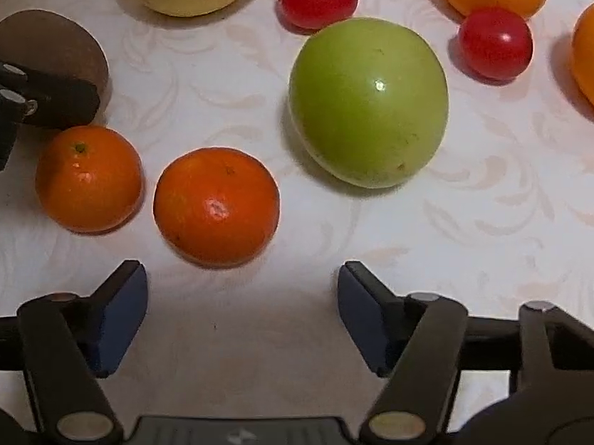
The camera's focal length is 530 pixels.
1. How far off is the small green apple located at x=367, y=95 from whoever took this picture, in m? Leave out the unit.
0.155
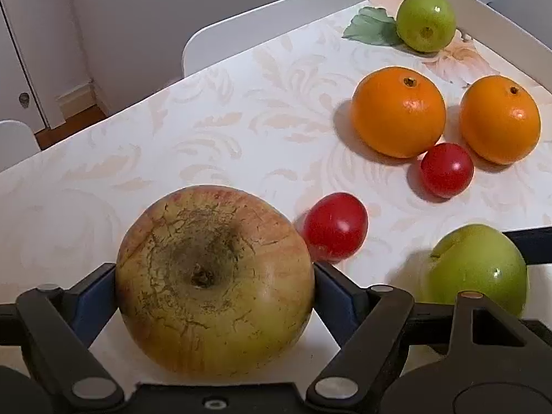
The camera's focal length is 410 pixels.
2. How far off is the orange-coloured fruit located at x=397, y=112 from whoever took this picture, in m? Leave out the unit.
0.209
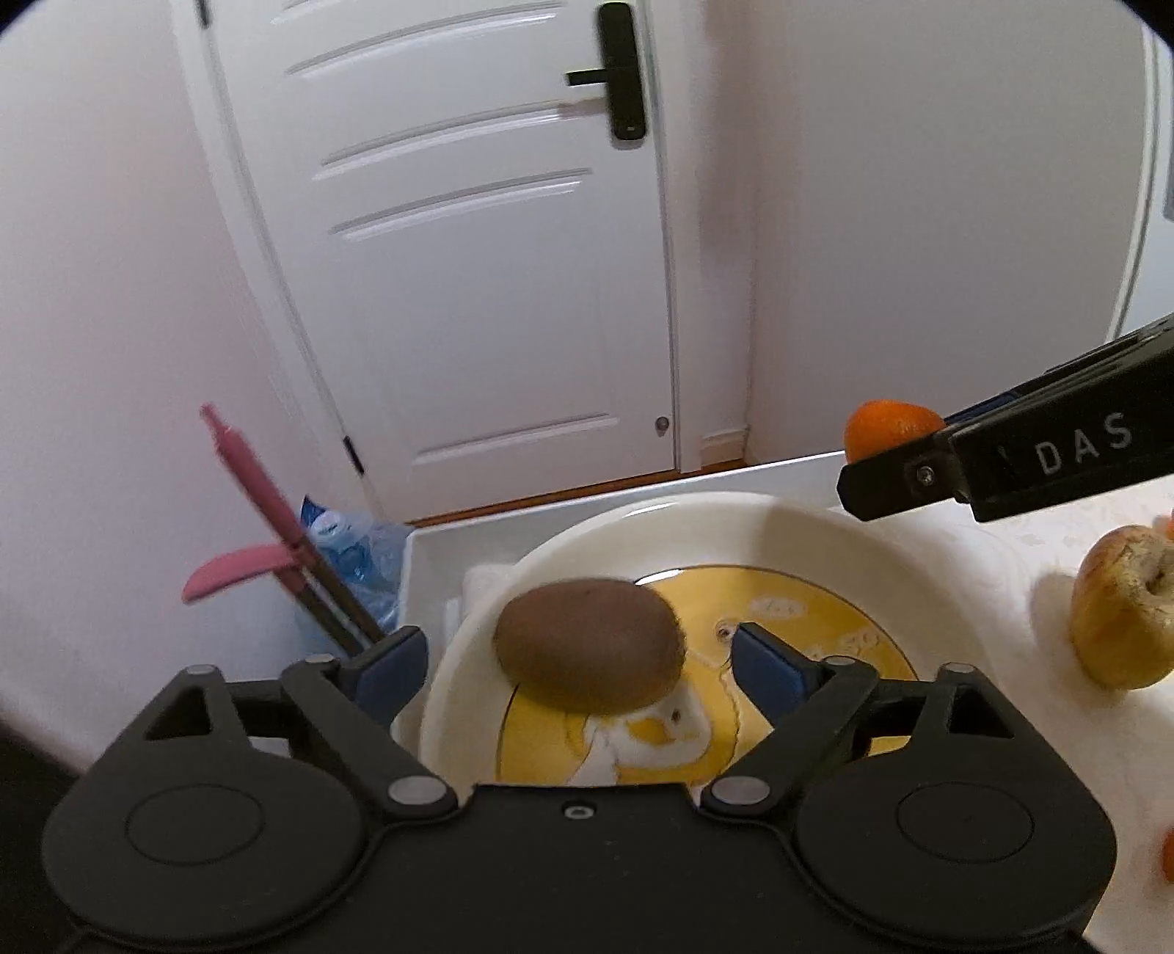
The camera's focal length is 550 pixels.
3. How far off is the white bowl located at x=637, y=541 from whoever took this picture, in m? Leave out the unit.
0.227
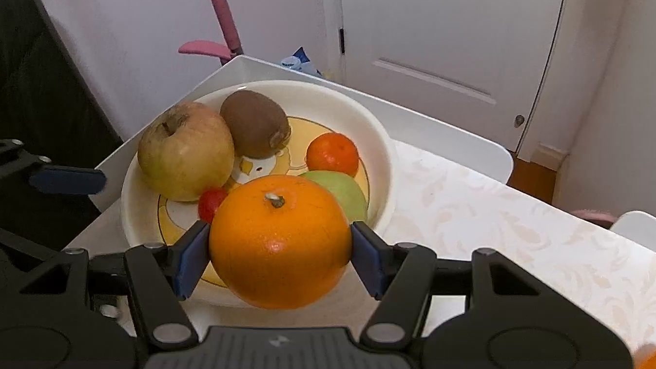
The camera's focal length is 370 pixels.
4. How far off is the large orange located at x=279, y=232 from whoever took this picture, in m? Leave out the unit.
0.116
